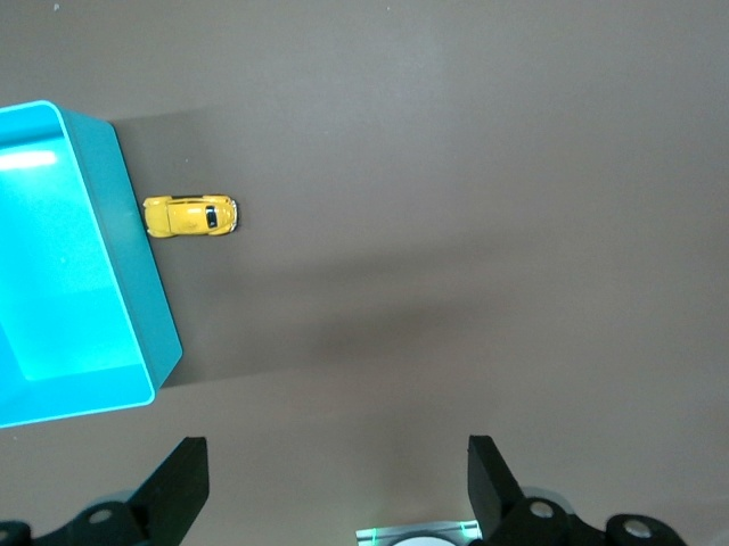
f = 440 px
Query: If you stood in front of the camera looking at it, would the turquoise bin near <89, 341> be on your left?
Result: no
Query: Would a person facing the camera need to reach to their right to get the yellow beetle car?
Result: yes
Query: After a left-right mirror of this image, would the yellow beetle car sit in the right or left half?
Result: right
